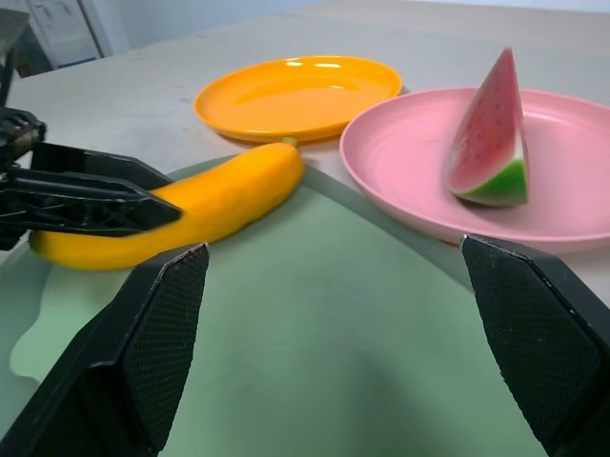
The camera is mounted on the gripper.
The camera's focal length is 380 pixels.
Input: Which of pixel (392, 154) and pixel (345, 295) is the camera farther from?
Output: pixel (392, 154)
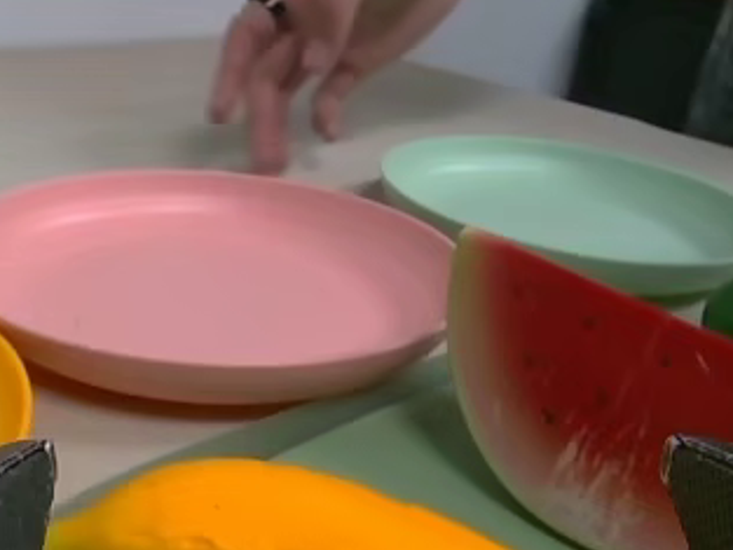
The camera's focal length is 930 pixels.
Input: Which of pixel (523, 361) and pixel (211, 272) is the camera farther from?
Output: pixel (211, 272)
